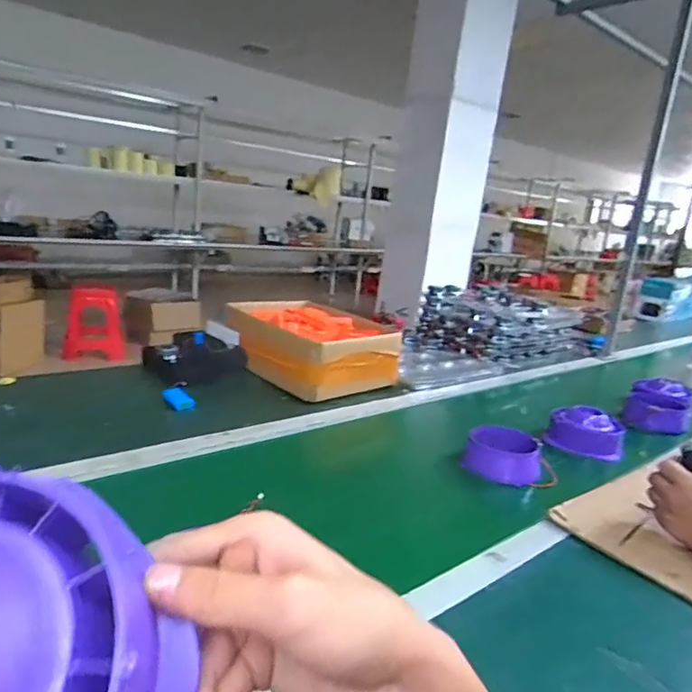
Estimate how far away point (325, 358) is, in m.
1.192
